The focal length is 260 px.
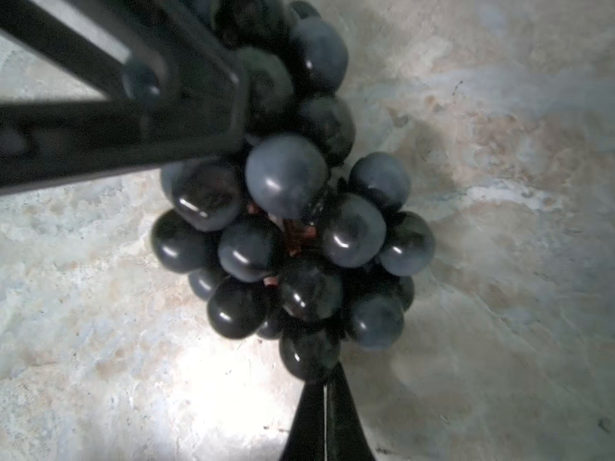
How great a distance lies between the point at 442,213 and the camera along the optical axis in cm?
9.8

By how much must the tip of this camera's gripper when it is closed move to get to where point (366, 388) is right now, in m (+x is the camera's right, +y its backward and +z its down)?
(0.018, -0.005, 0.008)

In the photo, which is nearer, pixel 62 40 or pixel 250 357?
pixel 62 40

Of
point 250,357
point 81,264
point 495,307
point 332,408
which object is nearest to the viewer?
point 332,408

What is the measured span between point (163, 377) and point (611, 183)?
0.193 m

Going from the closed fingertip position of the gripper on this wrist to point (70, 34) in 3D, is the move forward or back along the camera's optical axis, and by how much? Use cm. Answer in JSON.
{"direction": "back", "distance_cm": 2.2}

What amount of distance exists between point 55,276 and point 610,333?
0.779 ft

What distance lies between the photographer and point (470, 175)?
3.81 inches

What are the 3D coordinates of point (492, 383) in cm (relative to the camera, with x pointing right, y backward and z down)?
(6.7, -9.0, 5.2)

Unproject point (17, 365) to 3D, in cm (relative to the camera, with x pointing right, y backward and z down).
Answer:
(-14.3, -14.0, 6.2)

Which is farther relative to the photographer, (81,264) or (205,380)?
(81,264)

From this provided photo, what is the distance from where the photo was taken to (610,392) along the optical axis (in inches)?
3.21

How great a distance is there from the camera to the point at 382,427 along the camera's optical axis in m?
0.098

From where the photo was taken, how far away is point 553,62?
0.305 feet

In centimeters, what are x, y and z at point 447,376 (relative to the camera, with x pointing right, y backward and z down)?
(5.2, -9.4, 5.1)

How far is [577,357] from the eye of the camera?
8.5 centimetres

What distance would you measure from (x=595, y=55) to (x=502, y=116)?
1.54 inches

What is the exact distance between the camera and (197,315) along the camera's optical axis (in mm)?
119

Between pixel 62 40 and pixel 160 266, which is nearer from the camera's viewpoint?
pixel 62 40

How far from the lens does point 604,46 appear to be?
89 millimetres

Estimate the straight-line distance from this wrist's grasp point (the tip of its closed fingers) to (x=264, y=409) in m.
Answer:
0.033

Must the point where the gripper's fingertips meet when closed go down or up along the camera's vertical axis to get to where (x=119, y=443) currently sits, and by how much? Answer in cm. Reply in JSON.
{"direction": "down", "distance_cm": 4.0}

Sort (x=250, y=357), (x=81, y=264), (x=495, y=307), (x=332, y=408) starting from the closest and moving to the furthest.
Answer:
(x=332, y=408) < (x=495, y=307) < (x=250, y=357) < (x=81, y=264)

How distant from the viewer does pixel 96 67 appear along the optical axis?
0.076 metres

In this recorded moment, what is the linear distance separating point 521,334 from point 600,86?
0.301 ft

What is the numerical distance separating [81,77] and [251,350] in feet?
0.334
